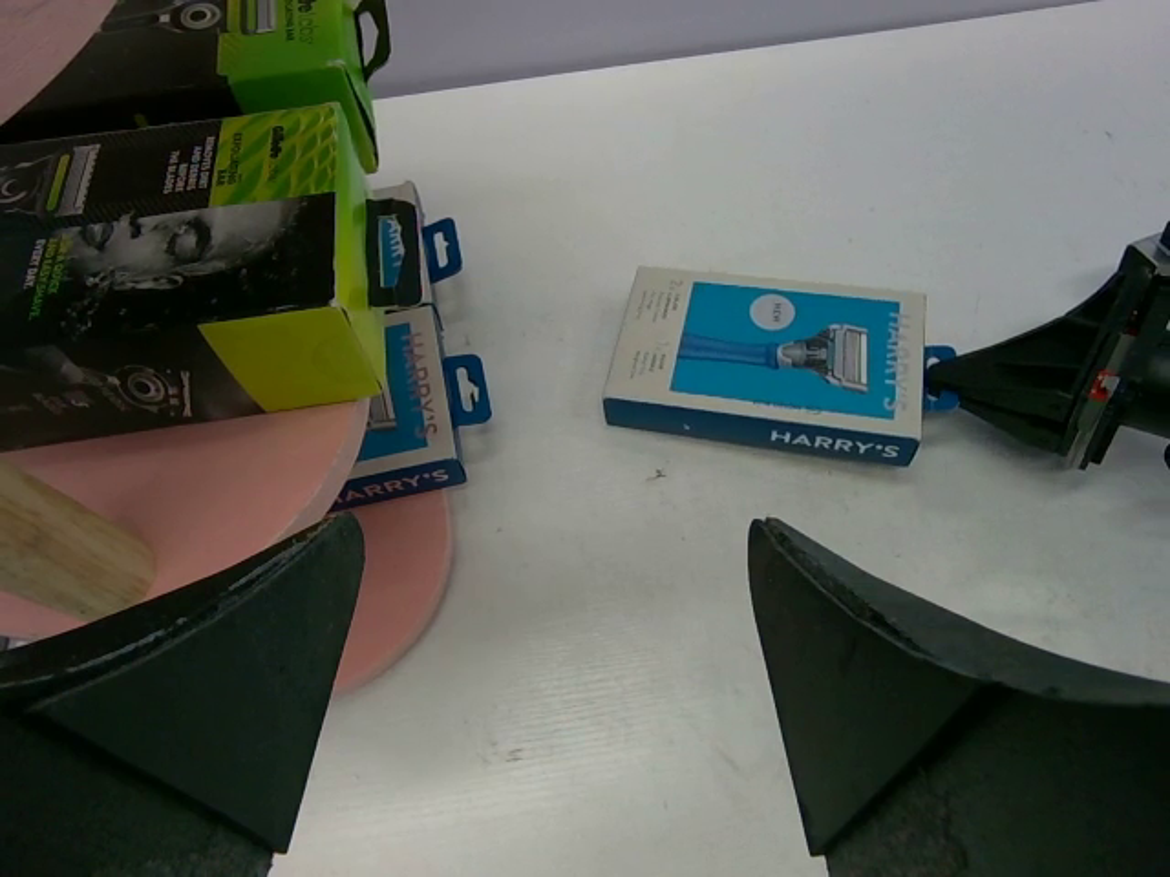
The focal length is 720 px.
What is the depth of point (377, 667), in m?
0.39
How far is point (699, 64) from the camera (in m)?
0.65
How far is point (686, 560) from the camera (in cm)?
43.5
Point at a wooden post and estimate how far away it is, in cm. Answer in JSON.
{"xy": [66, 558], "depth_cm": 19.9}
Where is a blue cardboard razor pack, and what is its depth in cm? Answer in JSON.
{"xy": [744, 360], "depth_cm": 45.9}
